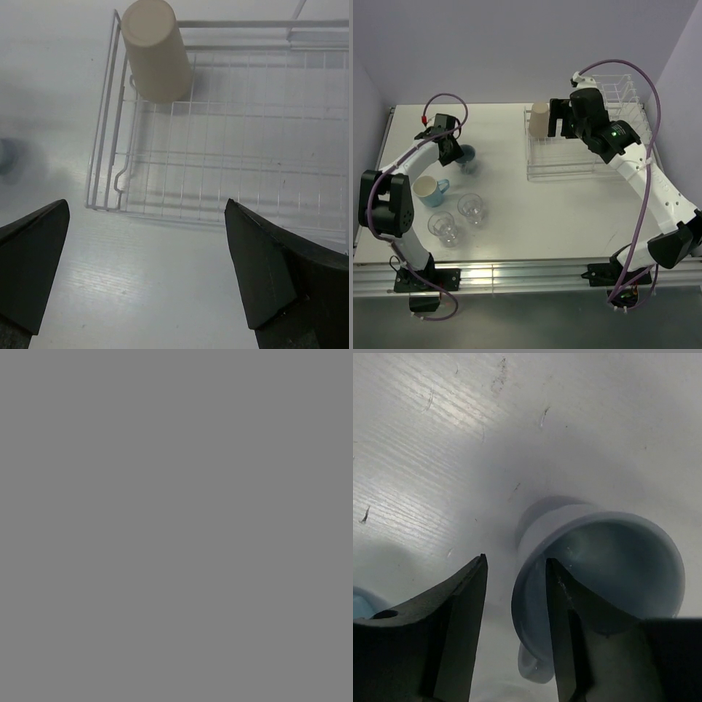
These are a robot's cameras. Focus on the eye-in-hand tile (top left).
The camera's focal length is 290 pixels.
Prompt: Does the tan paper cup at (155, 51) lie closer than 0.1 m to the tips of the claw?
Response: Nope

